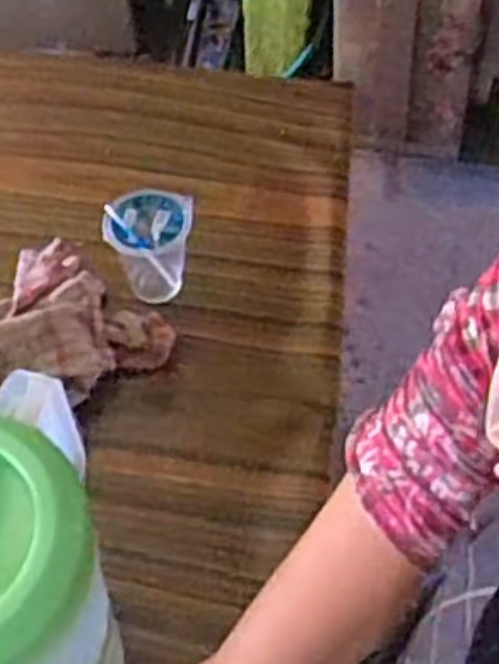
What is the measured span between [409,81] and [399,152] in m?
0.135

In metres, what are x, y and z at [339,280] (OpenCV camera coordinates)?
(0.082, -0.047, 0.931)

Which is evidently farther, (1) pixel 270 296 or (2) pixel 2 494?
(1) pixel 270 296

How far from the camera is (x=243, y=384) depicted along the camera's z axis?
85.9cm

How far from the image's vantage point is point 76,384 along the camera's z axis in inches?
33.21

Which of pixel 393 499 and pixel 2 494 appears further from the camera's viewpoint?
pixel 2 494

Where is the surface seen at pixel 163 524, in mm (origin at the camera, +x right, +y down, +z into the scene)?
(-67, 149, 800)

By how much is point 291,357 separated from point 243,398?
0.057 m

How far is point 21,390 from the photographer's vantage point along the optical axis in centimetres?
61.7

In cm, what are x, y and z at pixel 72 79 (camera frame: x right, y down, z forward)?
(-18.6, -26.6, 106.6)

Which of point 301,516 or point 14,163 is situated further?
point 14,163

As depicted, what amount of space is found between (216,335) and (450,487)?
442mm

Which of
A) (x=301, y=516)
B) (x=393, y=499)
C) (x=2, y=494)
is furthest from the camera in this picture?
(x=301, y=516)

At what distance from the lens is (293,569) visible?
1.665ft

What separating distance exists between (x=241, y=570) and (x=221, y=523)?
4.1cm

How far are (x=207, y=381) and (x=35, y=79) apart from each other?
41.0cm

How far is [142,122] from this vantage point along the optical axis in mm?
1047

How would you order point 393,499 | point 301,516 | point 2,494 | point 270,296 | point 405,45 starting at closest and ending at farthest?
point 393,499 → point 2,494 → point 301,516 → point 270,296 → point 405,45

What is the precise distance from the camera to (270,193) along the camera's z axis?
992mm

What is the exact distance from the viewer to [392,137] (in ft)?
5.719

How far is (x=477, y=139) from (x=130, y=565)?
1.191 m

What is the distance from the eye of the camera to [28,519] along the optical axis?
0.548m

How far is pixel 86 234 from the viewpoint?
38.11 inches
